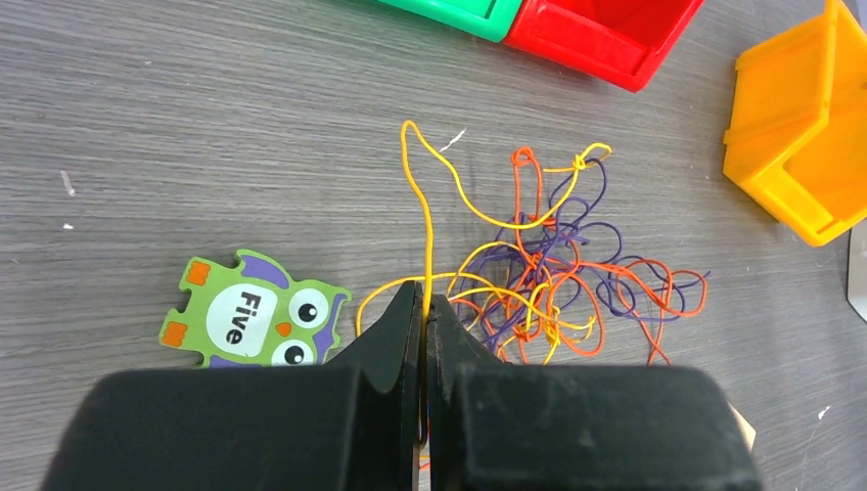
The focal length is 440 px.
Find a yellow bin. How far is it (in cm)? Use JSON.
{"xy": [795, 135], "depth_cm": 33.9}
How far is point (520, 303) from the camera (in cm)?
25.7
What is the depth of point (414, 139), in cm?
25.3
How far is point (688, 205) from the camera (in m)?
0.365
